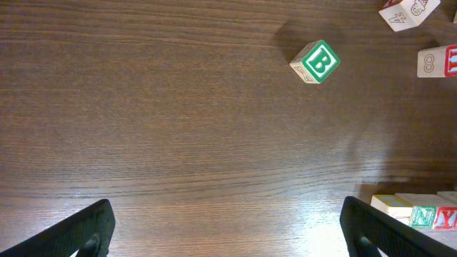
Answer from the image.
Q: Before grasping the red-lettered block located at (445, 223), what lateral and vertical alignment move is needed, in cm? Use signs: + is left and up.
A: [-25.8, -15.0]
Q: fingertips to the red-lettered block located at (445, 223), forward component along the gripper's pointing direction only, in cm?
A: 12.7
